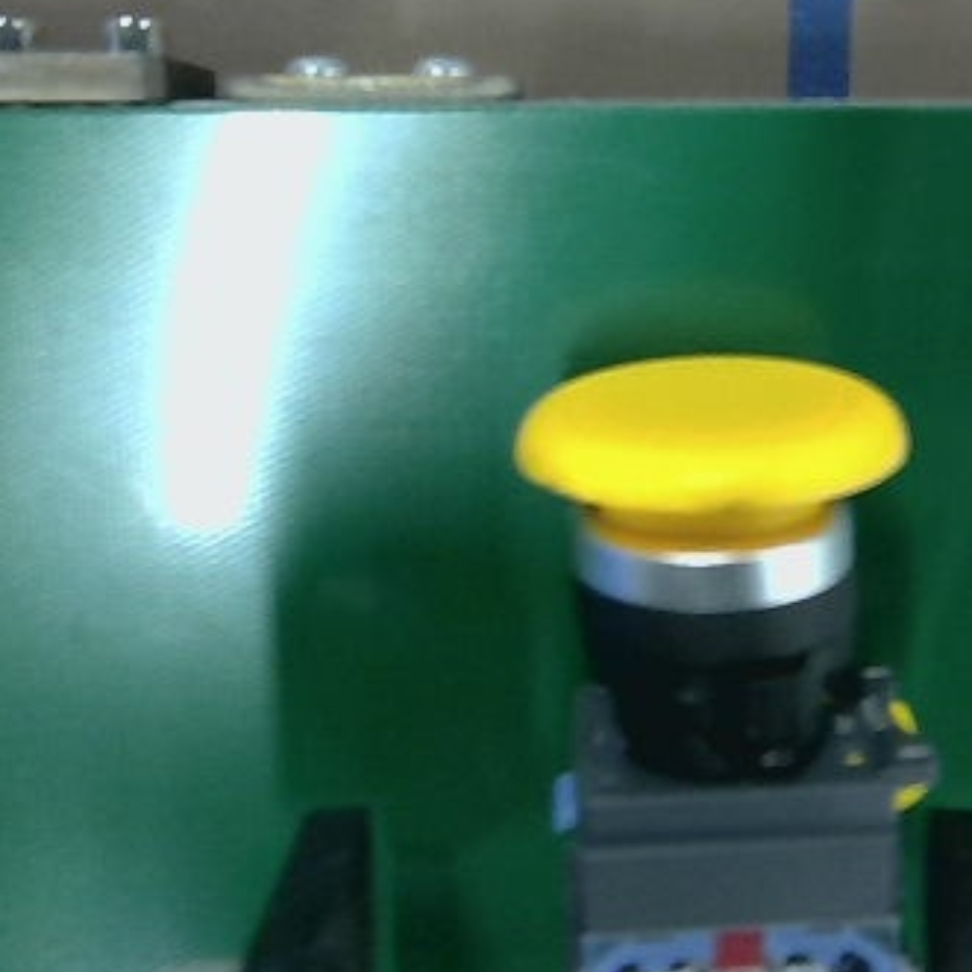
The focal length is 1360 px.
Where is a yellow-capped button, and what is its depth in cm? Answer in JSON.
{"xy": [717, 450], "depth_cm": 14.2}
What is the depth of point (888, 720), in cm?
15.3
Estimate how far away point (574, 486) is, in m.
0.147
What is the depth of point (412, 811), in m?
0.168
